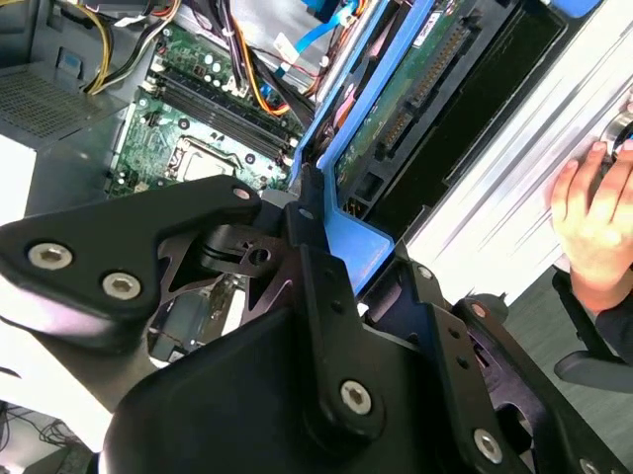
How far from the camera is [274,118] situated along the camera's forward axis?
38.6 centimetres

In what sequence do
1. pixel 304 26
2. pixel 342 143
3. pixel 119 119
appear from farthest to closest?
pixel 119 119, pixel 304 26, pixel 342 143

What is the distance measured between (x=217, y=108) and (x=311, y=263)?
1.093 feet

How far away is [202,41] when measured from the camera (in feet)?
1.191

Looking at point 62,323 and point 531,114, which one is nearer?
point 62,323

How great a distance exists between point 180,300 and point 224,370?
40.2 centimetres

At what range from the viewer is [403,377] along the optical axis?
0.083 m

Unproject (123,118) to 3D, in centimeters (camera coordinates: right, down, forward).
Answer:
(-19.9, -11.9, 40.4)

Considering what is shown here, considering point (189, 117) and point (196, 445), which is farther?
point (189, 117)

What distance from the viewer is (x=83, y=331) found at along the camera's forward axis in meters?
0.064

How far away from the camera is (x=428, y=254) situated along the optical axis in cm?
49.3

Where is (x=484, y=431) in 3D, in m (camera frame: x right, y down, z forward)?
(0.032, 0.037, 0.073)

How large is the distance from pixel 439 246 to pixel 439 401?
0.430m

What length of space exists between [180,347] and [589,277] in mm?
501

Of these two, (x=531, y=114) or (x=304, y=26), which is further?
(x=531, y=114)

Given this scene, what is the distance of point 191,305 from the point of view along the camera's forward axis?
0.442 m

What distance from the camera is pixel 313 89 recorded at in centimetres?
33.2

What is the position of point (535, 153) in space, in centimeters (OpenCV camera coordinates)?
(24.2, -8.8, 42.7)

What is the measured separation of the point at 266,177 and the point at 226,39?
151 millimetres

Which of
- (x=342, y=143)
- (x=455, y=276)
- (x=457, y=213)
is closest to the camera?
(x=342, y=143)

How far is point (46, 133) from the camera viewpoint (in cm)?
29.2

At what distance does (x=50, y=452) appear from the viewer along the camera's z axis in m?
1.937

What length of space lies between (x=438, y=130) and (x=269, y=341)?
0.095 m
